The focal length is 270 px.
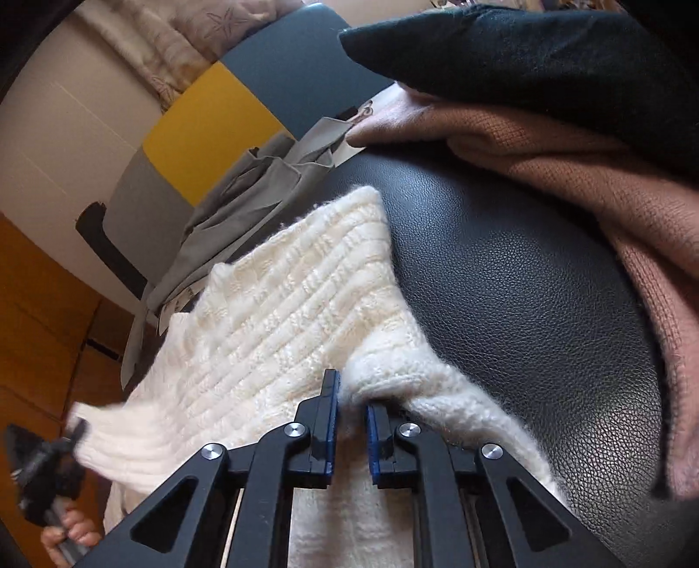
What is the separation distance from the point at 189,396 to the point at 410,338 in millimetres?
201

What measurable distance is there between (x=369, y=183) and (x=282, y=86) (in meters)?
0.655

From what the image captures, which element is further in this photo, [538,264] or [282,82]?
[282,82]

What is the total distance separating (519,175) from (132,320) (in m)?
1.702

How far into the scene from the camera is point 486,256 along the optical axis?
12.9 cm

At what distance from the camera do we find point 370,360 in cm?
10.5

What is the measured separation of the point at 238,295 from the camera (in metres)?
0.216

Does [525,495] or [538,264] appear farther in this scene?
[538,264]

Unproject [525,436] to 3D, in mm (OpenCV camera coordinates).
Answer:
(68, 51, 77)

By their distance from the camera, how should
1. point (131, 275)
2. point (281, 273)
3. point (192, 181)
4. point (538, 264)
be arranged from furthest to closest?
point (131, 275) → point (192, 181) → point (281, 273) → point (538, 264)

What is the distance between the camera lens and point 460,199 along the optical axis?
0.518 ft

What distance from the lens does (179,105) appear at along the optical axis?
53.6 centimetres

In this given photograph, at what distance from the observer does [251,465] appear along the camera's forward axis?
62 mm

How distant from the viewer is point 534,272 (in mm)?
109

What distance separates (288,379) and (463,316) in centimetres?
10.0

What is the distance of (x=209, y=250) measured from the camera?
0.605 metres

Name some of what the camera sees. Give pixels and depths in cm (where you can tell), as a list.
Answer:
- cream cable-knit sweater (288, 315)
- dark green-black garment (545, 57)
- pink-brown knitted garment (589, 174)
- rumpled grey garment (245, 205): 61.1 cm

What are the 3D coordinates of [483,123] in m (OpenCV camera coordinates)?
(0.085, -0.115, 0.126)
